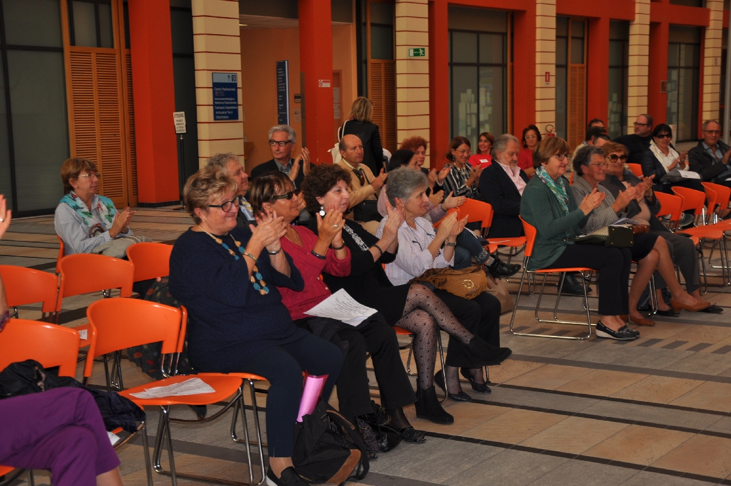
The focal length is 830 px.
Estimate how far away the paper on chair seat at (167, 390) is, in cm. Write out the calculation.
Endpoints: (130, 393), (210, 386)
Real span ≈ 33.3 cm
Span in the image = √((210 − 130)² + (393 − 386)²) = 80 px
Distance from the camera = focal length × real span ÷ span in the image = 830 × 33.3 ÷ 80 = 345.5 cm
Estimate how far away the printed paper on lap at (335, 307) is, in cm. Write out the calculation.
Endpoints: (303, 312), (376, 310)
Real span ≈ 35.1 cm
Span in the image = √((376 − 303)² + (312 − 310)²) = 73 px
Distance from the camera = focal length × real span ÷ span in the image = 830 × 35.1 ÷ 73 = 399.1 cm
